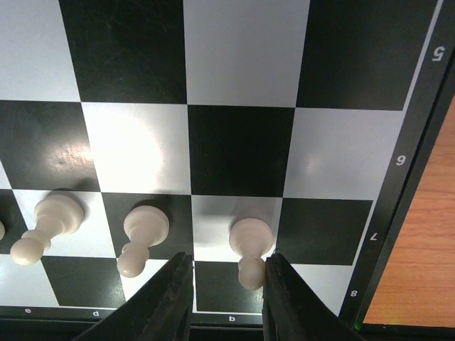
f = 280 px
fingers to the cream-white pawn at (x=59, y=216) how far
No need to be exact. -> 0.06 m
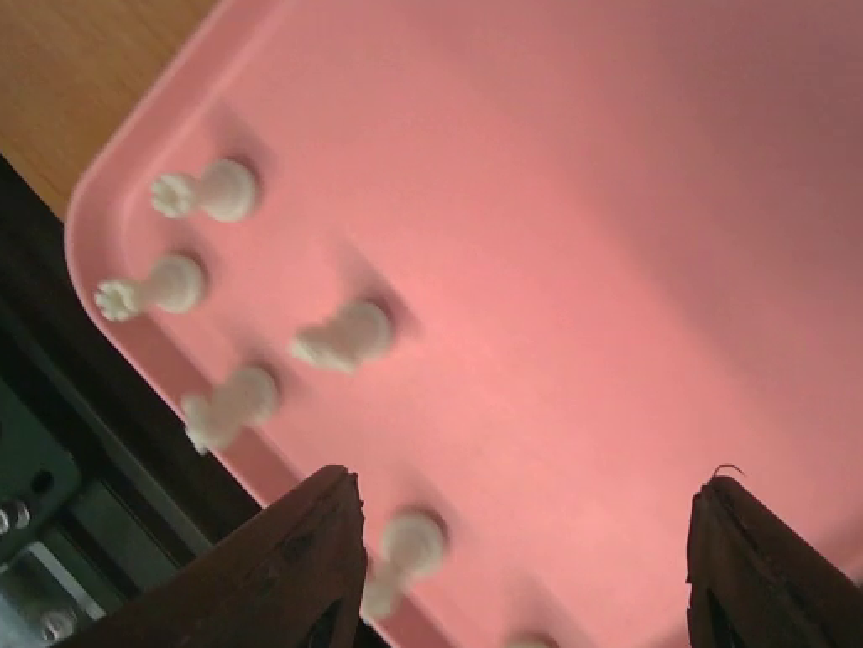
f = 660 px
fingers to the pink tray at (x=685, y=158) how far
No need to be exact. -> 0.10 m
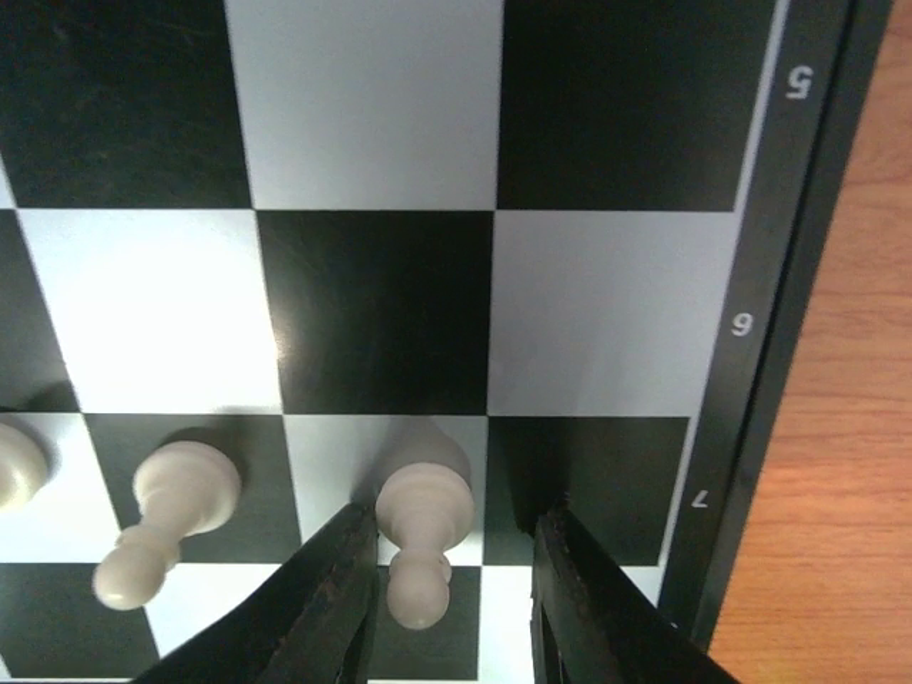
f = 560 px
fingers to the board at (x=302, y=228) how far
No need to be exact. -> 0.06 m
